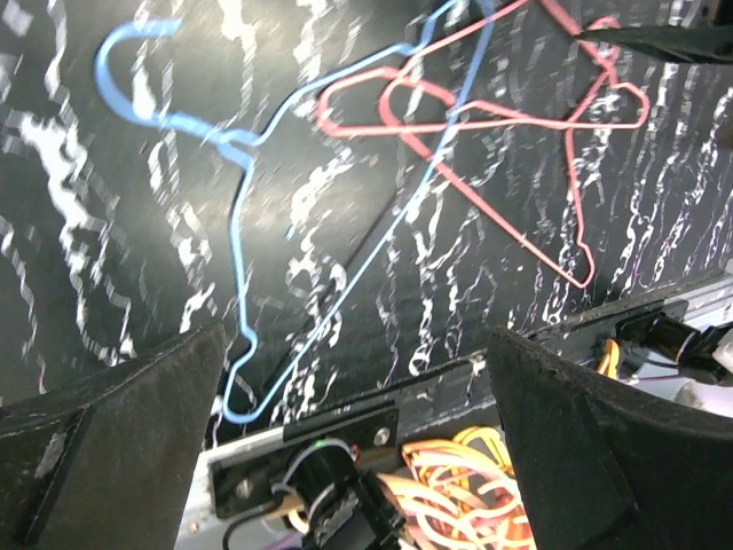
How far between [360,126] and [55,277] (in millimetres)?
231

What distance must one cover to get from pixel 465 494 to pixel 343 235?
1.301 ft

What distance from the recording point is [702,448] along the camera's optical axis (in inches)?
2.18

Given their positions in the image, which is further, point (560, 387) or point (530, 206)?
point (530, 206)

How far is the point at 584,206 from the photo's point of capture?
52.4cm

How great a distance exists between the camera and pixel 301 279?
0.367 m

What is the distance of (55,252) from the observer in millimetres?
272

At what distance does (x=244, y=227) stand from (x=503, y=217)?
0.268m

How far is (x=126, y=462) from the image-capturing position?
0.089 meters

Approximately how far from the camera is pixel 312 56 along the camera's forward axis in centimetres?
30.4

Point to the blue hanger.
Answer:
[237,217]

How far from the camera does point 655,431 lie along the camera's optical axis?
65 mm

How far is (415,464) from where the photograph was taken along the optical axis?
0.507 metres

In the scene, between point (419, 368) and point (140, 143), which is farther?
point (419, 368)

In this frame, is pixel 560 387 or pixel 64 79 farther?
pixel 64 79

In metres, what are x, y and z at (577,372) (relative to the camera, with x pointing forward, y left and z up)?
(0.099, -0.049, -0.021)

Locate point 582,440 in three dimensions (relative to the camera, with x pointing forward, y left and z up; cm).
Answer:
(8.5, -4.3, -3.1)

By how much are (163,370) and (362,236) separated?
0.287 metres
